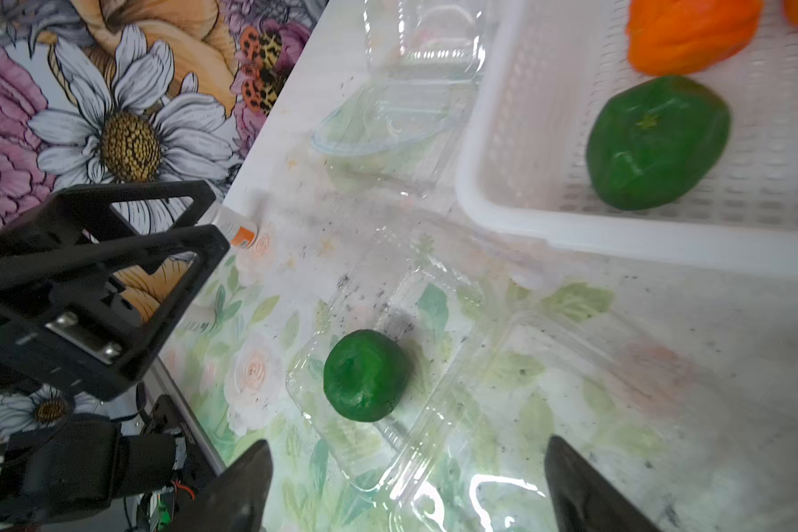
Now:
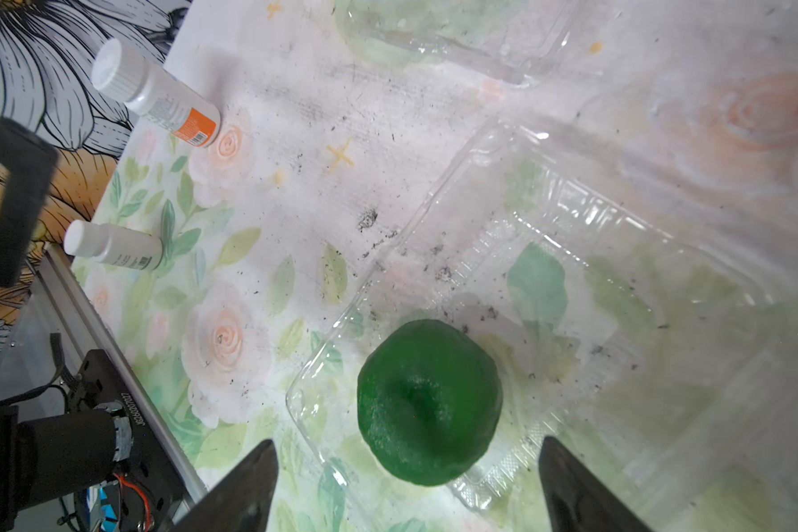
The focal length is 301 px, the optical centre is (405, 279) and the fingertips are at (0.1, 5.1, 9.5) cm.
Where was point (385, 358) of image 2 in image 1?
[337, 348]
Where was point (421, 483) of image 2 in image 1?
[357, 418]
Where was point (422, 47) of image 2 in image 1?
[371, 180]
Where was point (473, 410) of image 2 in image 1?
[380, 366]
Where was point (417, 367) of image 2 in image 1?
[353, 350]
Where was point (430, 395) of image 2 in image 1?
[358, 363]
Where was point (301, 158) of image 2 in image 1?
[305, 249]
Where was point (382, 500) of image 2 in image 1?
[350, 461]
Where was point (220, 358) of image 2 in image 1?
[250, 385]
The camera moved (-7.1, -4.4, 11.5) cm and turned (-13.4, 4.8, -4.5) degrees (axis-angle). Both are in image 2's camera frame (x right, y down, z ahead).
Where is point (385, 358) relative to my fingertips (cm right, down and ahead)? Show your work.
Same point in image 1: (337, 348)
Lens distortion: small
With the camera's turn undone = (337, 348) rotated by (13.4, -4.8, 4.5) degrees = (309, 271)
Parallax in y = 271 - 358 = -87 px
Pixels from centre = 271 - 279 = -8 px
Depth = (focal length · move down - pixels from centre · move ahead) / parallax = (301 · (-4.4) - (-8) · 11.5) / (-87) = (-1324.4 - (-92)) / (-87) = -1232.4 / (-87) = 14.2 cm
Right of the camera ≈ -1.0 cm
Down from the camera ≈ 3.5 cm
From the fingertips = (right, down, depth) - fingertips = (-1.0, 3.5, 14.2) - (0.1, 5.1, 9.5) = (-1.1, -1.6, 4.7) cm
Between the fingers? no
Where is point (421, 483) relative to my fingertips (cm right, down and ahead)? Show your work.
Same point in image 1: (357, 418)
Lens distortion: small
With the camera's turn undone = (357, 418) rotated by (13.4, -4.8, 4.5) degrees = (328, 337)
Parallax in y = 337 - 483 = -146 px
Pixels from centre = 337 - 279 = 58 px
Depth = (focal length · move down - pixels from centre · move ahead) / parallax = (301 · (-4.4) - 58 · 11.5) / (-146) = (-1324.4 - 667) / (-146) = -1991.4 / (-146) = 13.6 cm
Right of the camera ≈ 0.7 cm
Down from the camera ≈ 8.6 cm
From the fingertips = (right, down, depth) - fingertips = (0.7, 8.6, 13.6) - (0.1, 5.1, 9.5) = (0.6, 3.5, 4.1) cm
Between the fingers? no
